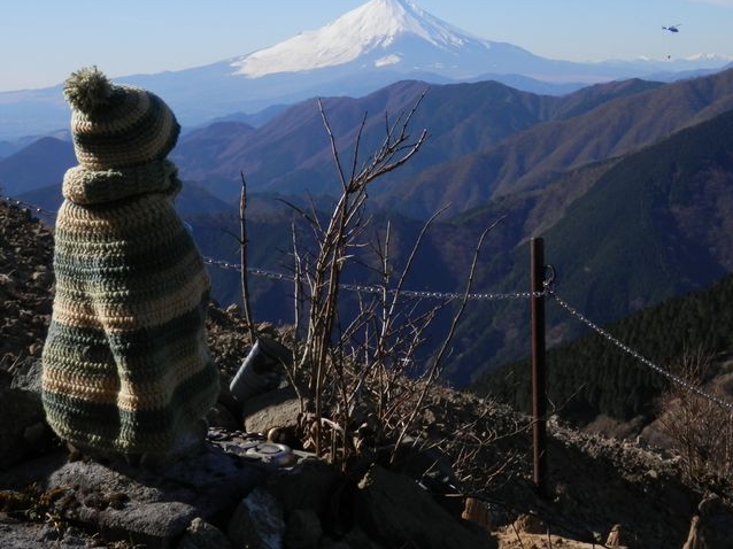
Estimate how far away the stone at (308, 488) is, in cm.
145.0
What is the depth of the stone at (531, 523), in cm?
420.0
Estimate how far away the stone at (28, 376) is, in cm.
175.0
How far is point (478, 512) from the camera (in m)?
4.057
